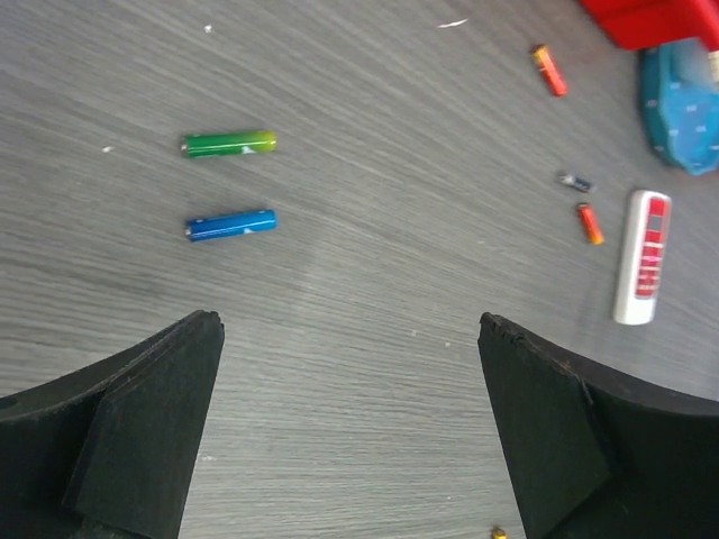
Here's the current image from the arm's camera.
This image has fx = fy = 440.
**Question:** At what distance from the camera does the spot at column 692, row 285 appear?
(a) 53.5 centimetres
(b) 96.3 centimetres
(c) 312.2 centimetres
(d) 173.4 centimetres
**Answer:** (a) 53.5 centimetres

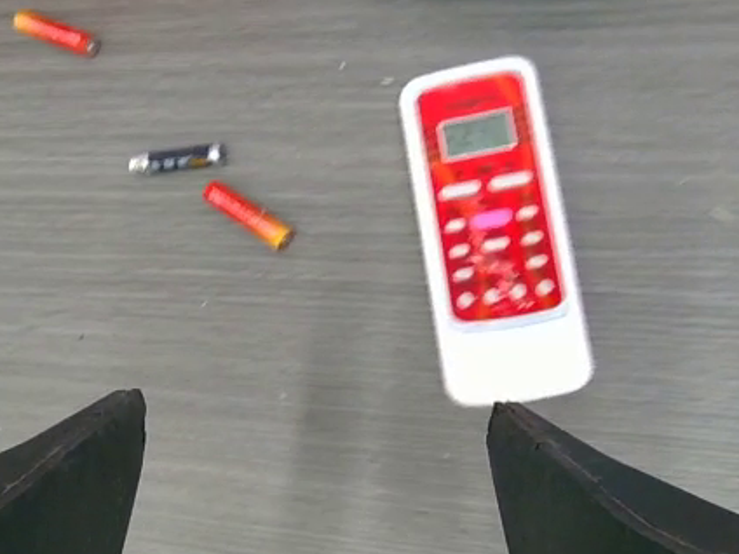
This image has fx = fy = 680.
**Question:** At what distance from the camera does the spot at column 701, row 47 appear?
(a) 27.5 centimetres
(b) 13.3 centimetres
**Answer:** (a) 27.5 centimetres

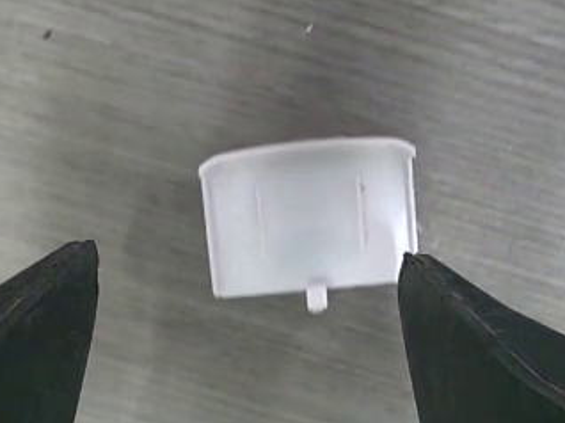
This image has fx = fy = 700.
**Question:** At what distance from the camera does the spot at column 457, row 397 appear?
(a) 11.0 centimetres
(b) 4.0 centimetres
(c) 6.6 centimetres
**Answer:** (a) 11.0 centimetres

